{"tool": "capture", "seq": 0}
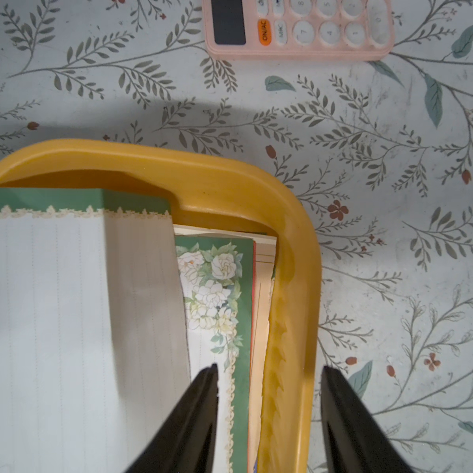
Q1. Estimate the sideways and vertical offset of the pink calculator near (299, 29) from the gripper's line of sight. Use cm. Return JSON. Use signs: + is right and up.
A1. {"right_cm": 1.6, "up_cm": 12.4}

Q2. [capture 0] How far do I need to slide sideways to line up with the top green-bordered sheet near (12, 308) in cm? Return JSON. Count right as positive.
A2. {"right_cm": -11.5}

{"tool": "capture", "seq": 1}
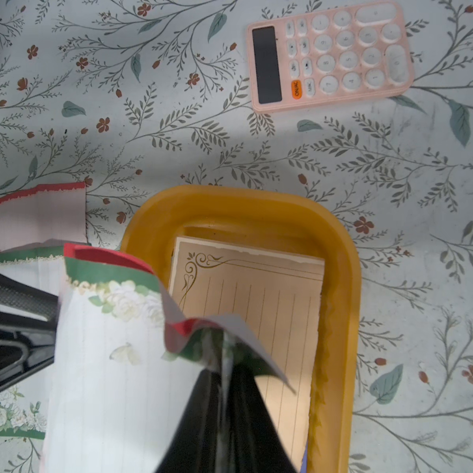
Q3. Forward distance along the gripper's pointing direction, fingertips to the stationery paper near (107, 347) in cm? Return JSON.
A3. {"value_cm": 1.7}

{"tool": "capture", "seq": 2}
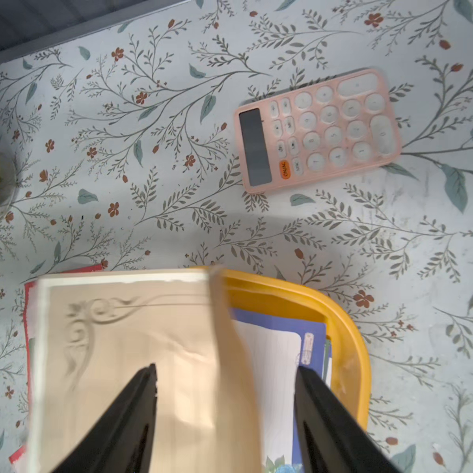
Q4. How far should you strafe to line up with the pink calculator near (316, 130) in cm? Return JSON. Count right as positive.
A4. {"right_cm": 7.9}

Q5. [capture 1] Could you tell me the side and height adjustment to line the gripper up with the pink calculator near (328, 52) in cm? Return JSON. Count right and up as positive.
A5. {"right_cm": 8.9, "up_cm": 11.7}

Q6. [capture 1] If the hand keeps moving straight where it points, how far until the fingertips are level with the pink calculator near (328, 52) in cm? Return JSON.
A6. {"value_cm": 22.5}

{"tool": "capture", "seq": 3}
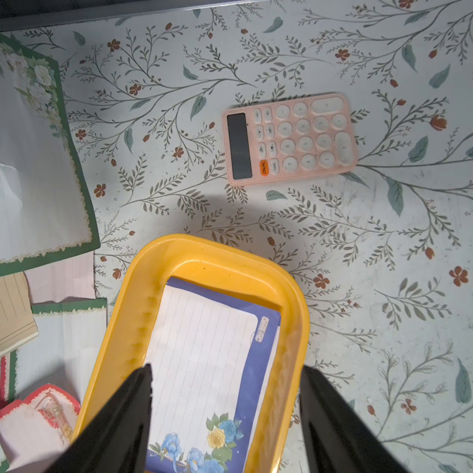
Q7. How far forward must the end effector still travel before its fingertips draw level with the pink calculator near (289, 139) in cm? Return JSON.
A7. {"value_cm": 24.1}

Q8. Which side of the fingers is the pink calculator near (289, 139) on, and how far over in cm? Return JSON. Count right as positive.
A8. {"right_cm": 6.3}

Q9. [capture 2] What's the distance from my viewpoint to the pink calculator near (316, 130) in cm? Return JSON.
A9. {"value_cm": 24.9}

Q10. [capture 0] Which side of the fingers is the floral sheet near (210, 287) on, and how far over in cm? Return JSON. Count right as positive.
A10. {"right_cm": -4.1}

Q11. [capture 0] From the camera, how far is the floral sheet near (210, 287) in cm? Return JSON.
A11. {"value_cm": 16.8}

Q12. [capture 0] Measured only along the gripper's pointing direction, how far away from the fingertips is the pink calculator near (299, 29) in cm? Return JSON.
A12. {"value_cm": 16.7}

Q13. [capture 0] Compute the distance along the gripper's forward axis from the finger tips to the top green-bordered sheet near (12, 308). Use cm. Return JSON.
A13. {"value_cm": 2.7}

